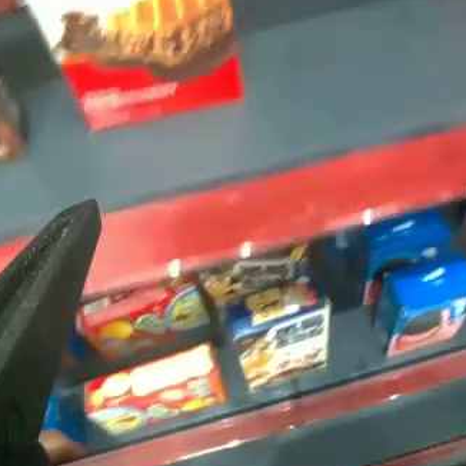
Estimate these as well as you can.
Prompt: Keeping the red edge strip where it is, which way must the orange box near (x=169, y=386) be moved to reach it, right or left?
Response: right

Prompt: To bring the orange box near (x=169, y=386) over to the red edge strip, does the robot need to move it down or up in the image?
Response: up

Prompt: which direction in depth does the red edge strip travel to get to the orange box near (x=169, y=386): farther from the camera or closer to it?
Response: farther

